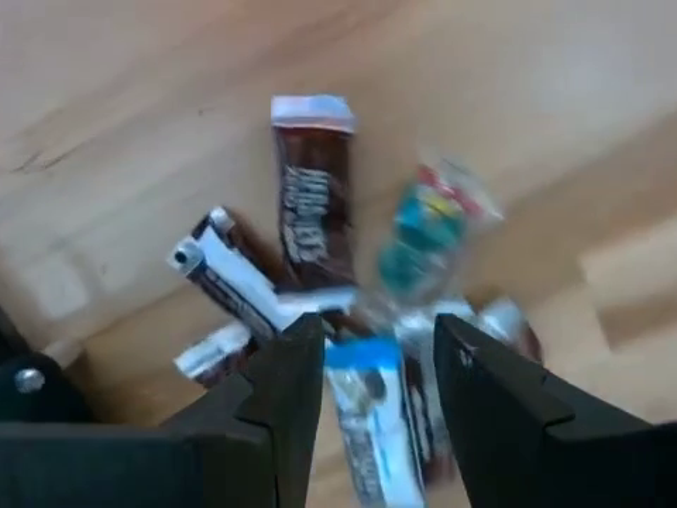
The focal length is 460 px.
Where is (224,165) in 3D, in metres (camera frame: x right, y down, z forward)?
(-0.042, -0.033, 0.169)

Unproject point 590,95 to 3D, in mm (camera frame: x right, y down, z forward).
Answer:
(86, -55, 156)

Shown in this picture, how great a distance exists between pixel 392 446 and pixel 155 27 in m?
0.182

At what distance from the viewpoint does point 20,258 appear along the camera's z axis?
18.5cm

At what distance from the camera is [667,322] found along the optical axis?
182mm

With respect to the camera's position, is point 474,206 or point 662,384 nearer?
point 474,206

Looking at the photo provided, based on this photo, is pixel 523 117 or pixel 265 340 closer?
pixel 523 117

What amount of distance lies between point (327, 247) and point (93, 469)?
0.129 metres

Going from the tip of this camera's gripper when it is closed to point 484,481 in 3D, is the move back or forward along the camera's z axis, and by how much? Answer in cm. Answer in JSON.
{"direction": "back", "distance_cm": 3.2}

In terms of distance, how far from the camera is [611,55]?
0.151 metres

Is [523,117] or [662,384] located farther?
[662,384]

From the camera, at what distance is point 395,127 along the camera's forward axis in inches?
6.38

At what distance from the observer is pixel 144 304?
188mm

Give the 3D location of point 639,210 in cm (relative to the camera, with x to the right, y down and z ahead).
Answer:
(11.2, -1.6, 16.8)

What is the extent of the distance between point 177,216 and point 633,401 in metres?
0.206

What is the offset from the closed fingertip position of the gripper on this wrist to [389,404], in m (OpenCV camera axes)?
(0.010, 0.040, 0.071)

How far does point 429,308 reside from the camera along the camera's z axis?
0.569ft

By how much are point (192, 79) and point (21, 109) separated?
65 millimetres

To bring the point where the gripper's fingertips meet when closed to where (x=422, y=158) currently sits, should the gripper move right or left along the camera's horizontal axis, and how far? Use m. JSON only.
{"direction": "right", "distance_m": 0.019}

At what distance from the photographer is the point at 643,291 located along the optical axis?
7.00 inches

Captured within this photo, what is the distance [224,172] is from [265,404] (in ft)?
0.400

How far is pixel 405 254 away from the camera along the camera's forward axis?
16.8 centimetres

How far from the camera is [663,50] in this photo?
15.0cm

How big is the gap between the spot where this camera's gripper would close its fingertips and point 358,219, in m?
0.071

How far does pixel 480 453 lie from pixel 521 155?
117 millimetres
